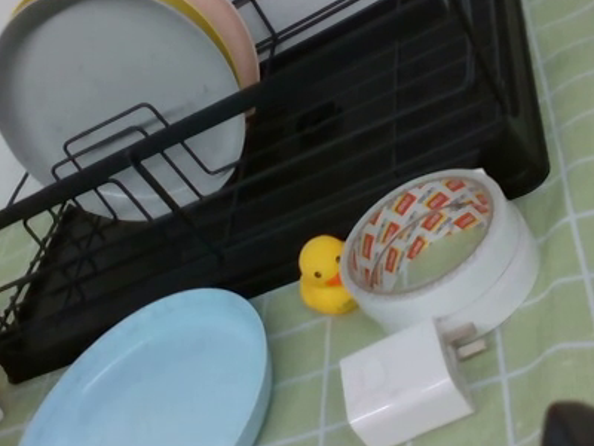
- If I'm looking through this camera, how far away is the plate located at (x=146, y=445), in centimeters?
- 50.3 centimeters.
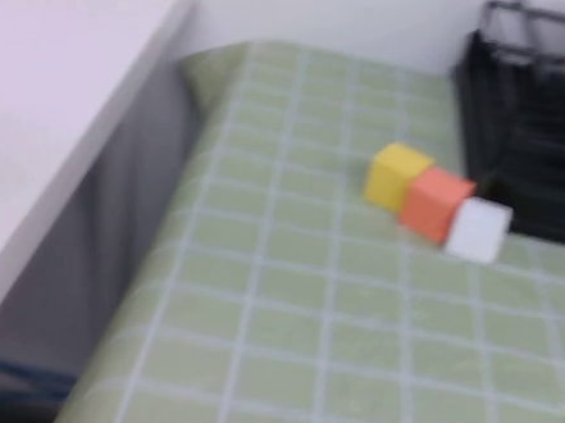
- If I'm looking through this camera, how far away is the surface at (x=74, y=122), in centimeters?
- 53.6 centimeters.
